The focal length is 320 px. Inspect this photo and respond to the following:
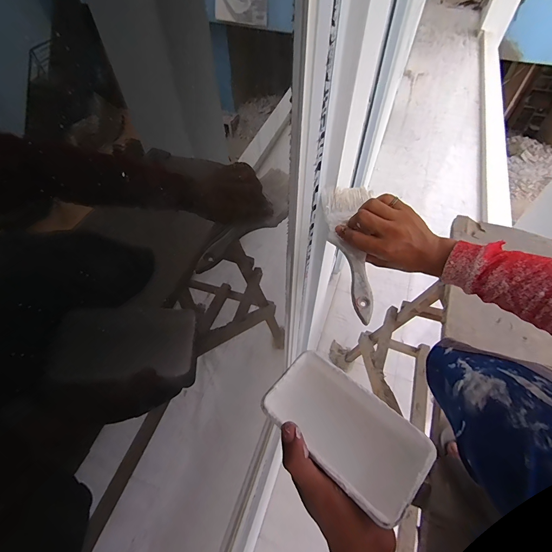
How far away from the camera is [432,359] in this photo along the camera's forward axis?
16.34 inches

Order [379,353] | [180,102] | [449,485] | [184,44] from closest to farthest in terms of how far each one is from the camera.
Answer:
[449,485], [379,353], [184,44], [180,102]

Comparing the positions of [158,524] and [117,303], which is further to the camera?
[158,524]

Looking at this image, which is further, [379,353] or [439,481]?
[379,353]

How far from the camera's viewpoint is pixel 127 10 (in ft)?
5.07

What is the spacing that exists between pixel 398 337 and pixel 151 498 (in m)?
1.70

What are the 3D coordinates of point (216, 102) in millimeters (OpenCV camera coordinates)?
(-373, -1091, 2005)

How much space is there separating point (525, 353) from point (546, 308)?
0.50 metres

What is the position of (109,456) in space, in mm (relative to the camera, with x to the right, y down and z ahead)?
(-627, 680, 1201)

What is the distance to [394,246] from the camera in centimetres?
41.1

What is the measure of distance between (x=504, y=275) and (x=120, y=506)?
6.273 ft

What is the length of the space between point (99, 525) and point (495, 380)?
53.66 inches

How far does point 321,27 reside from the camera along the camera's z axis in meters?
0.26

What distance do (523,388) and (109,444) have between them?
4.502 ft

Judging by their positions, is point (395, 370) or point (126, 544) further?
point (395, 370)

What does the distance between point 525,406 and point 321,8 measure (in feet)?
1.34

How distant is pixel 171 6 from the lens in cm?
158.5

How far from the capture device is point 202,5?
1.65 m

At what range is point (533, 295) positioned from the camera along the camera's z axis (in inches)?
14.19

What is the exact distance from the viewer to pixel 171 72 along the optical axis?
1782mm

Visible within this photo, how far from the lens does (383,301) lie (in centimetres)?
229.2

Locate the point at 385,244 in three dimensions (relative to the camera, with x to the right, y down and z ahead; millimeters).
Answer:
(141, -41, 410)

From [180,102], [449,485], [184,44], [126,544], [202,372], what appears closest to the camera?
[449,485]
